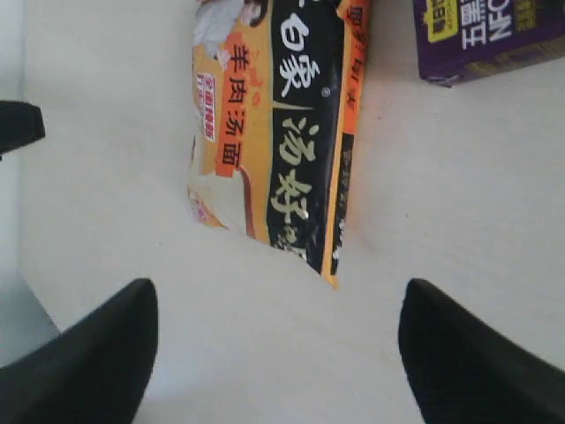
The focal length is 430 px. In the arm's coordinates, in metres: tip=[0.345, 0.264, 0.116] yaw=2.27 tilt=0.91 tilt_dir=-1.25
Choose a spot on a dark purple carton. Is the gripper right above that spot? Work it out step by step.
Dark purple carton: pixel (470, 39)
Spot straight below the gripper: (476, 257)
Offset right in the image ≈ 0.006 m
Offset up in the image ≈ 0.090 m
Image right, in the arm's axes = (cos(yaw), sin(yaw)) = (cos(2.27), sin(2.27)) = (-0.644, 0.765)
Image up, in the arm's axes = (-sin(yaw), cos(yaw)) = (-0.765, -0.644)
Move = offset right × image right + offset up × image up = 0.006 × (-0.644, 0.765) + 0.090 × (-0.765, -0.644) = (-0.073, -0.053) m
Goal = tip + move = (0.345, 0.264) + (-0.073, -0.053) = (0.272, 0.211) m
Length of the move = √((-0.073)² + (-0.053)²) = 0.090 m
Lined up (within 0.02 m)? 0.090 ≥ 0.02, so no
